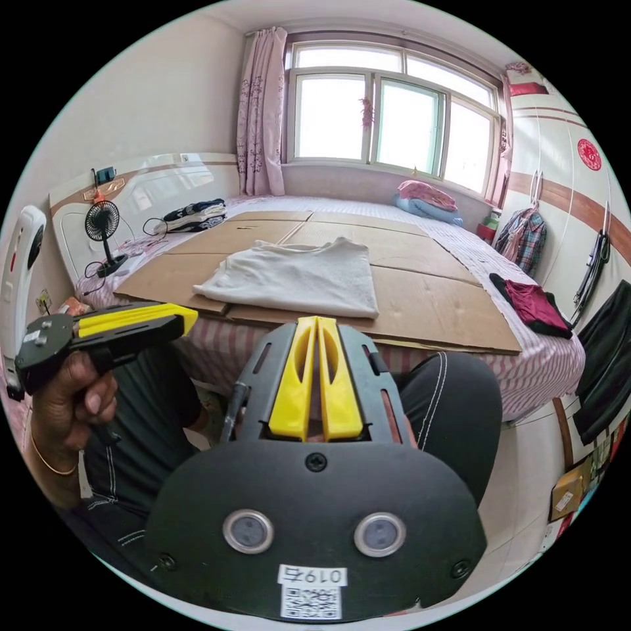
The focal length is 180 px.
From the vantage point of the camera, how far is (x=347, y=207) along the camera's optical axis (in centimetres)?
162.2

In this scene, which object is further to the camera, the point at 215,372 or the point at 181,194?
the point at 181,194

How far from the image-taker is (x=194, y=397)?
1.706 ft

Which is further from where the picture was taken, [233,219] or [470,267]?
[233,219]

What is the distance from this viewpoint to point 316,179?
6.933 ft

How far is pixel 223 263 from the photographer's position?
46.7 cm

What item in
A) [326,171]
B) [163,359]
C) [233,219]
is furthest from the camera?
[326,171]

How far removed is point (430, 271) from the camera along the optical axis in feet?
1.844

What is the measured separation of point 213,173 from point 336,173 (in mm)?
1589

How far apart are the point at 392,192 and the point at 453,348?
8.555ft

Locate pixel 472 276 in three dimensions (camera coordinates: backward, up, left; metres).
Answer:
(-0.565, 0.174, -0.616)

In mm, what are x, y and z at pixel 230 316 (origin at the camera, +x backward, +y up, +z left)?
(-384, 9, 194)

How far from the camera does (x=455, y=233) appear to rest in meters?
1.288

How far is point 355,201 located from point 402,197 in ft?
1.959

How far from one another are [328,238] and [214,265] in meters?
0.479

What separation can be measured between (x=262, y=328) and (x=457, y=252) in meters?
1.008

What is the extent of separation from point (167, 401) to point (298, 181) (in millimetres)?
2818

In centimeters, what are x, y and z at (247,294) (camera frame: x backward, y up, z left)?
(-40.1, 6.0, 15.9)

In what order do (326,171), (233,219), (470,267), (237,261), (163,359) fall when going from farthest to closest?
(326,171) > (233,219) > (470,267) > (237,261) > (163,359)

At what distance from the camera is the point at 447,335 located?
0.342m

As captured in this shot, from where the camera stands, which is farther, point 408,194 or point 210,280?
point 408,194

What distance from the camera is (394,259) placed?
2.002ft

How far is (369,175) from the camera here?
6.502 ft
